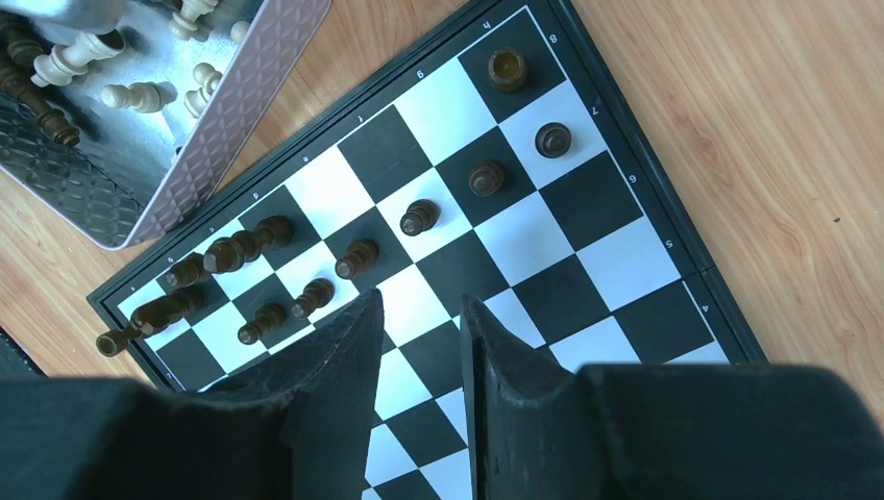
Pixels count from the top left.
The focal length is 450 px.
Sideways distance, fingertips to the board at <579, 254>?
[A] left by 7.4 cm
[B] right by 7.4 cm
[B]
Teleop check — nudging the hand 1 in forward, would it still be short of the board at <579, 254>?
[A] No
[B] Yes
[B]
